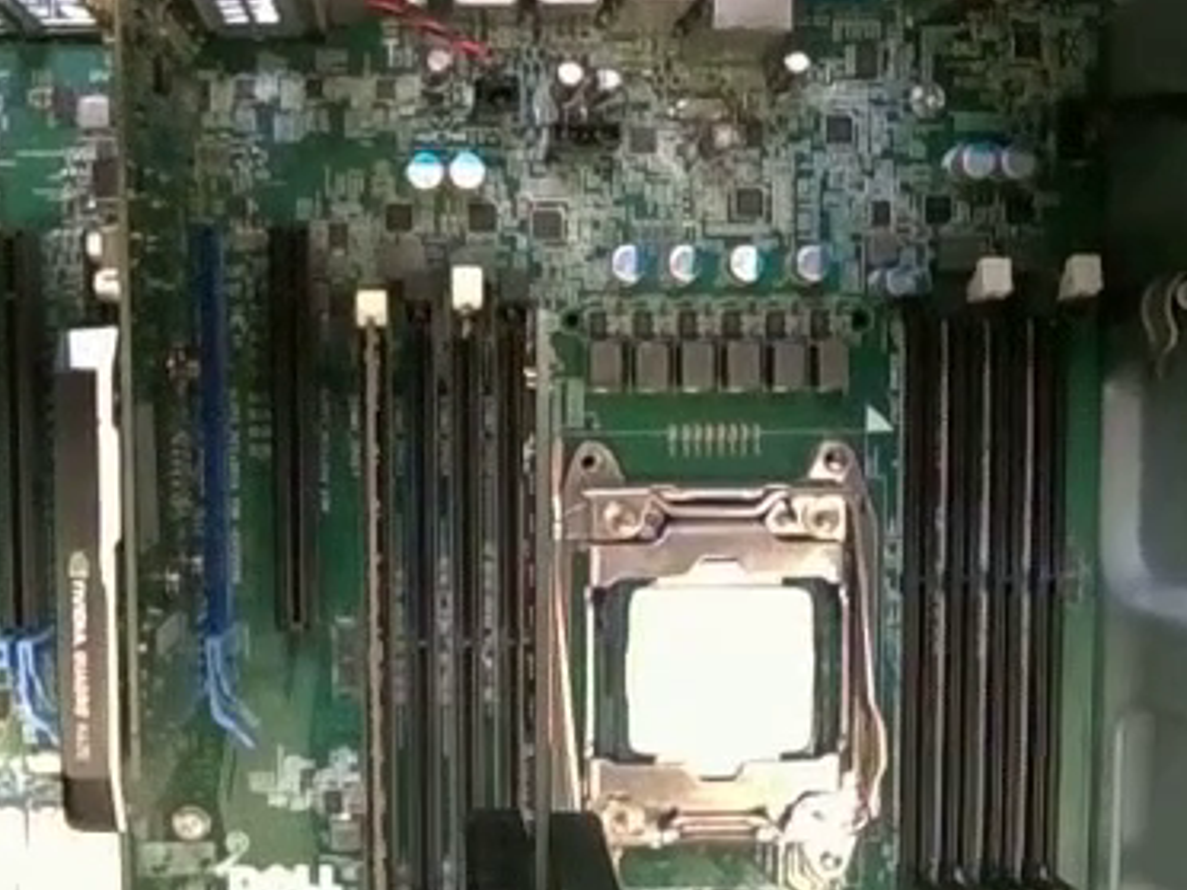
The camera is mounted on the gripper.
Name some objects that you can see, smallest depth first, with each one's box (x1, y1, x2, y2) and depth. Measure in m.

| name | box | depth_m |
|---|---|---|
| black RAM slot | [265, 226, 319, 632] | 0.283 |
| black RAM slot | [450, 313, 495, 817] | 0.283 |
| black RAM slot | [488, 303, 533, 807] | 0.284 |
| black RAM slot | [983, 309, 1031, 890] | 0.286 |

